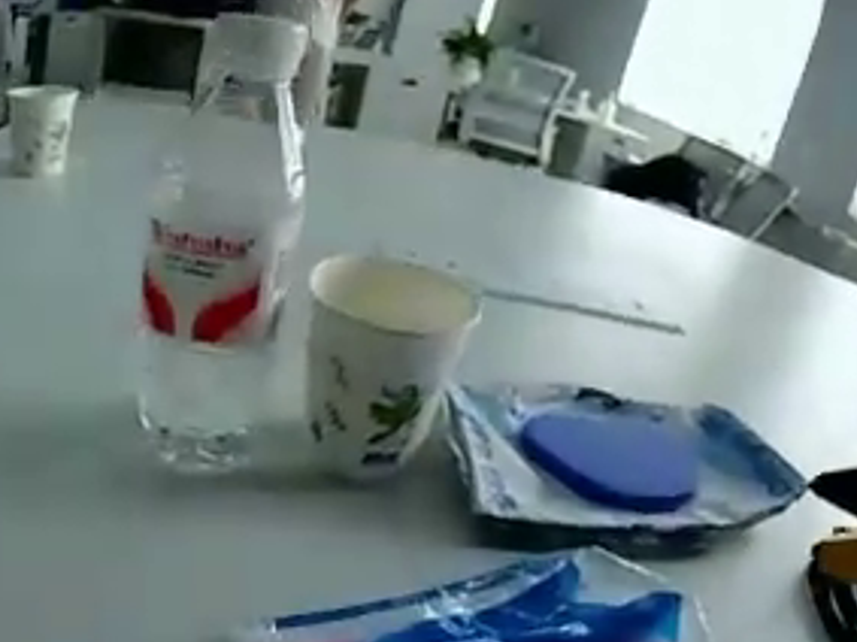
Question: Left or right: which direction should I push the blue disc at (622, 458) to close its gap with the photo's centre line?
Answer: left

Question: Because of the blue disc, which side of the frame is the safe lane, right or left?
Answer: left

